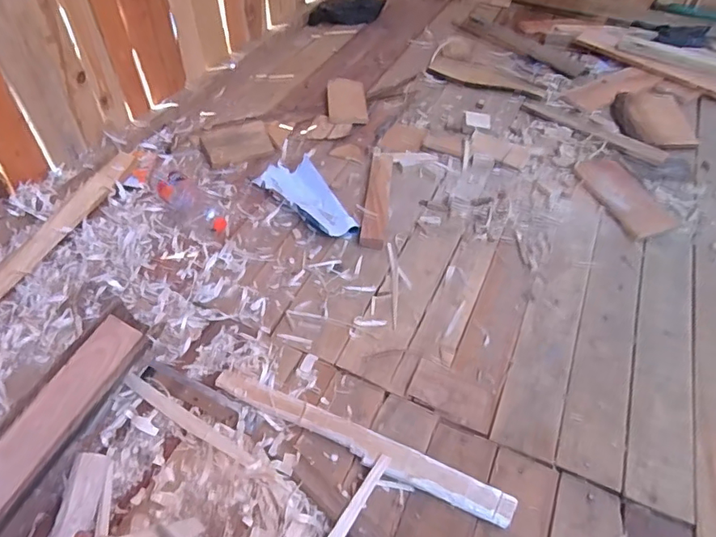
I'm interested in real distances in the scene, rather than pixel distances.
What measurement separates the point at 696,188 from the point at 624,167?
0.160 m

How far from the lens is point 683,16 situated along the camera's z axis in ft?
5.959

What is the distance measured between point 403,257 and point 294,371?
334 millimetres

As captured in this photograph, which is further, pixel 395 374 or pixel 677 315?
pixel 677 315

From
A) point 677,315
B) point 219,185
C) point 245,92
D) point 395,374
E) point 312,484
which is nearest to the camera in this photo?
point 312,484

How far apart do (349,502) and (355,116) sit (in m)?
0.907

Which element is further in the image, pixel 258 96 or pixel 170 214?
pixel 258 96

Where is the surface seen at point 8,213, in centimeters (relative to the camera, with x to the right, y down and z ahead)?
(-65.6, -10.2, 93.8)

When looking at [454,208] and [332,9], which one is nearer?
[454,208]

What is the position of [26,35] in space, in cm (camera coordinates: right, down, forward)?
(-59.3, -41.6, 89.8)

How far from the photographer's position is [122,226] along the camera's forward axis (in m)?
0.995

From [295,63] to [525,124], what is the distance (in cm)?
67.6

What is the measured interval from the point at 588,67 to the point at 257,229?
114.4cm

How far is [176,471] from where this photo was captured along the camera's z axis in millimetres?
691

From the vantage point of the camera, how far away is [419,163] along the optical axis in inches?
47.63

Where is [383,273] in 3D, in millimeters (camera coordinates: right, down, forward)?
(47, 10, 983)

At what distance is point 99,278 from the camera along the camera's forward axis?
2.908 ft

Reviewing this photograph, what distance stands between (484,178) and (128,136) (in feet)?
2.682

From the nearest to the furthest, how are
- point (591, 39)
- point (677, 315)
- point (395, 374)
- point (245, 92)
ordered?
point (395, 374) < point (677, 315) < point (245, 92) < point (591, 39)

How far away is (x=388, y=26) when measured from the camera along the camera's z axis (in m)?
1.765

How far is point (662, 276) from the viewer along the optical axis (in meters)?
1.037

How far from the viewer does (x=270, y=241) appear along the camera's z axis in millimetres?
1010

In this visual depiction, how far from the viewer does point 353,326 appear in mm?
888
